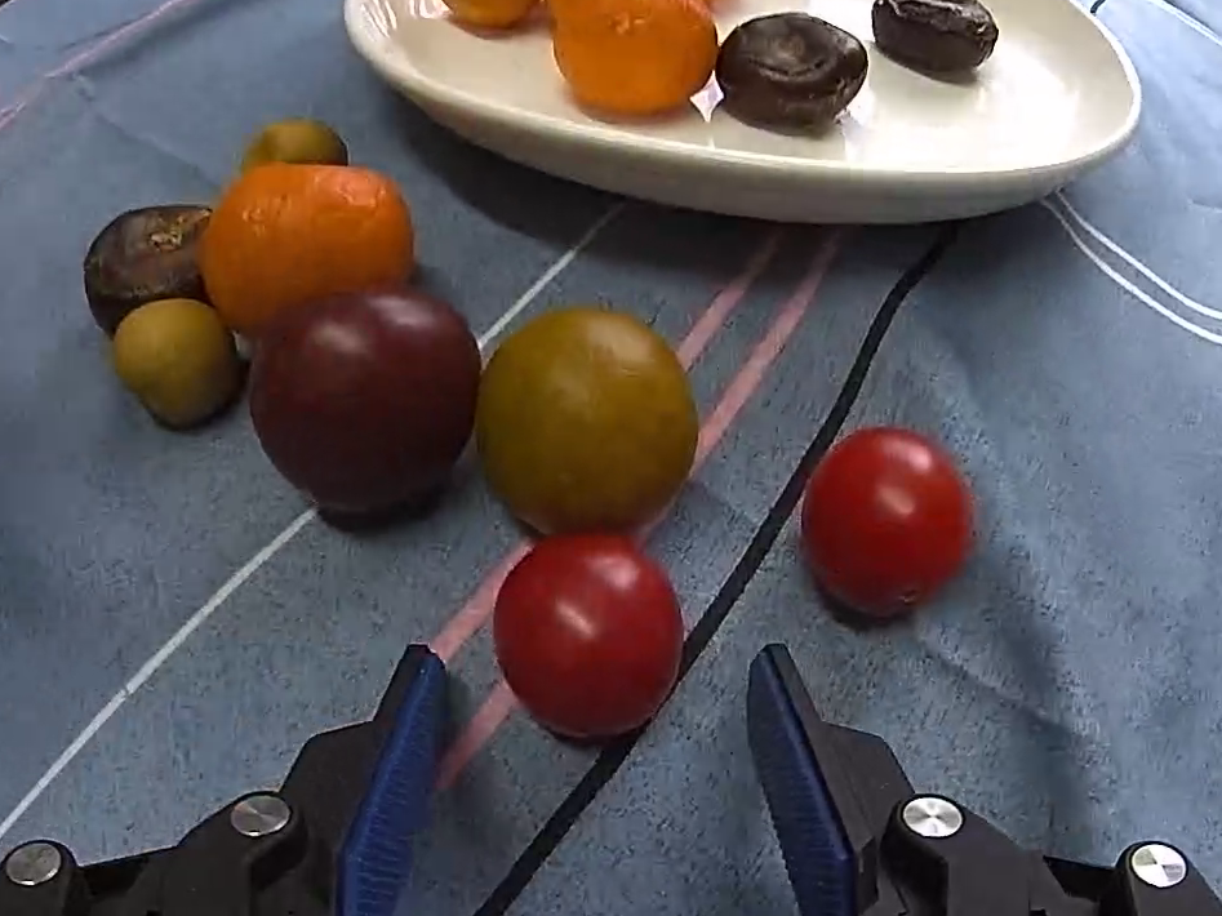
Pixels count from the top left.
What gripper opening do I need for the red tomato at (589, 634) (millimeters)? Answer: 28
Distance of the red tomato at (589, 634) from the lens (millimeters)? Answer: 109
